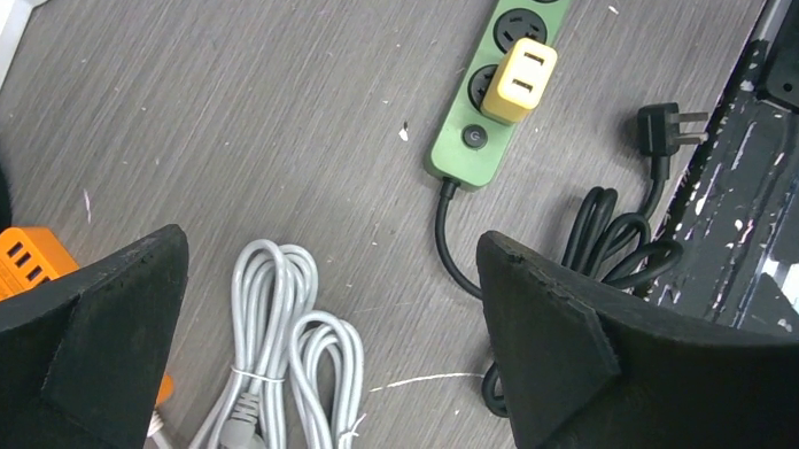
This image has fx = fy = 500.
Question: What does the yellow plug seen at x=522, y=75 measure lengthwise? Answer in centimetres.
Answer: It measures roughly 5.1 cm.

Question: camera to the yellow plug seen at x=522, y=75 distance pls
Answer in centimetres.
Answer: Roughly 28.8 cm from the viewpoint.

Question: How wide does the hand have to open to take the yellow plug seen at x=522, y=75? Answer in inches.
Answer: I'd say 1.2 in.

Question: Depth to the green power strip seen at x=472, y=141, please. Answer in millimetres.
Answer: Maybe 331 mm.

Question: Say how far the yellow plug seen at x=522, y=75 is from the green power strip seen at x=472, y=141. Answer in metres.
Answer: The distance is about 0.058 m.

